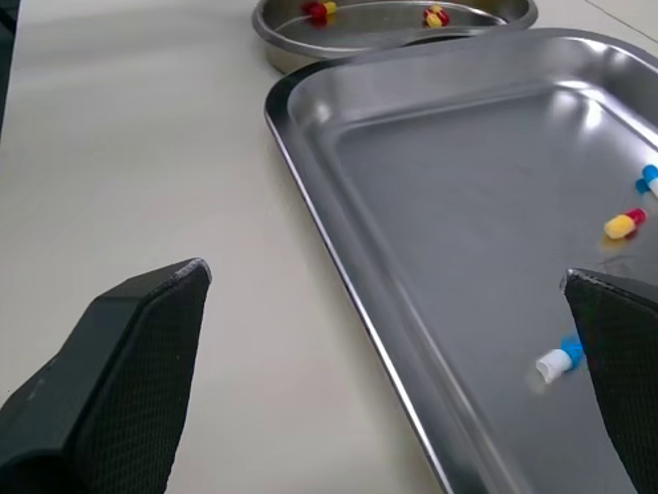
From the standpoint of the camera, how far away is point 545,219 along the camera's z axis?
211 millimetres

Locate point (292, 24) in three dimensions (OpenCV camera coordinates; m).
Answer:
(-0.024, -0.147, 0.342)

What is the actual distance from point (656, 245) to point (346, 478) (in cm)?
15.4

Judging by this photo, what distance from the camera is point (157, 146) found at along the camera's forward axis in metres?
0.249

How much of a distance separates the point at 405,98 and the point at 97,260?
0.166 m

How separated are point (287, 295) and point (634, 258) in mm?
135

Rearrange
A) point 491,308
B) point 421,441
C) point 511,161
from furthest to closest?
point 511,161
point 491,308
point 421,441

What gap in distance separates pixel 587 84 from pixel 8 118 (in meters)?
0.310

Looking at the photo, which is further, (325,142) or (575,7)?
(575,7)

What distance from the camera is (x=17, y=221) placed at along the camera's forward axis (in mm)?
215

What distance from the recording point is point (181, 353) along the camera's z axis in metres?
0.086

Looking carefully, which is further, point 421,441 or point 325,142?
point 325,142

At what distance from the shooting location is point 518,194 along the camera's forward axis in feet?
0.727

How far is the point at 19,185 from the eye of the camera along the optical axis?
232 mm

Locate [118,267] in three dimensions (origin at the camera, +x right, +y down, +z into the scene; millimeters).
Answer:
(-78, 8, 195)

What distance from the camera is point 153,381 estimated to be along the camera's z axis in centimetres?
7.3

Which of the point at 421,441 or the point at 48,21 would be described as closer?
the point at 421,441

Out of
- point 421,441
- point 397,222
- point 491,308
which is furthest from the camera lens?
point 397,222

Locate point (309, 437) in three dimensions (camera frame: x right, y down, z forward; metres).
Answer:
(-0.005, 0.054, 0.147)

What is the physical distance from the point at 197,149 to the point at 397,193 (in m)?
0.098

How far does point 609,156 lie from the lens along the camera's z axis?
24.3 centimetres

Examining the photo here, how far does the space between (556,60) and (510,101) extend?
0.039m

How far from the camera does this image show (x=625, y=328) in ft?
0.259
